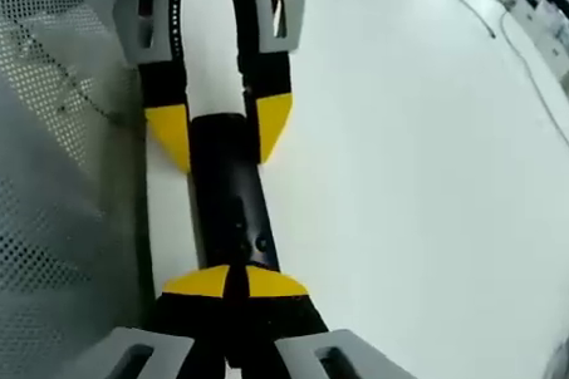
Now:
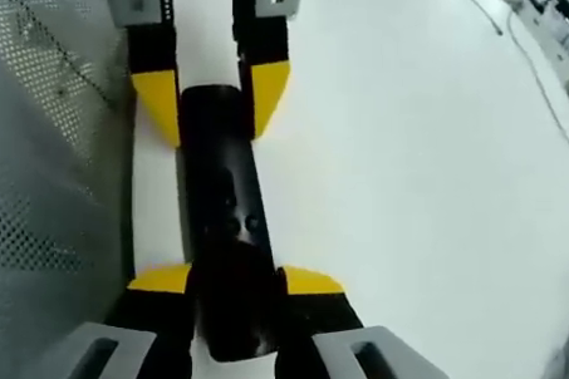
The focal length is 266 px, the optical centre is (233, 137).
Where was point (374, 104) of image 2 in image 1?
[371, 118]
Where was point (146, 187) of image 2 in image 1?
[160, 208]
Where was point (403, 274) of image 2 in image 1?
[403, 276]
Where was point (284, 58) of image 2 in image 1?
[287, 90]
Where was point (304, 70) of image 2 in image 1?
[304, 86]
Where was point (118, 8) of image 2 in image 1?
[129, 46]
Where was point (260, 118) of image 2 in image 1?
[266, 145]
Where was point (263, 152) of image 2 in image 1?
[268, 173]
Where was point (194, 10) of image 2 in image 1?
[194, 33]
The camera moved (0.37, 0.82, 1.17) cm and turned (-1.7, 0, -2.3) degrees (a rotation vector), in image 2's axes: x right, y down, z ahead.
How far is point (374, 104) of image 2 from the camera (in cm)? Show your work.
Same point in image 1: (371, 118)
Lens distortion: too large to triangulate
Estimated depth ~ 18.0 cm
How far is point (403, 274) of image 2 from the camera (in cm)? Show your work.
Same point in image 1: (403, 276)
Lens distortion: too large to triangulate
Estimated depth ~ 12.3 cm
